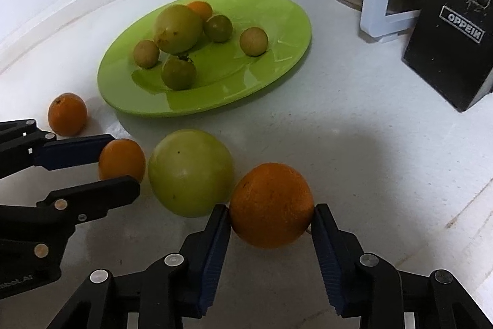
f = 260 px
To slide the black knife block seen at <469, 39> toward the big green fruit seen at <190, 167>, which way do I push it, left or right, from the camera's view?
left
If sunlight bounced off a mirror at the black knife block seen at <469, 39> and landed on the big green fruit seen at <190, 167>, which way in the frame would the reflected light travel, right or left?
left
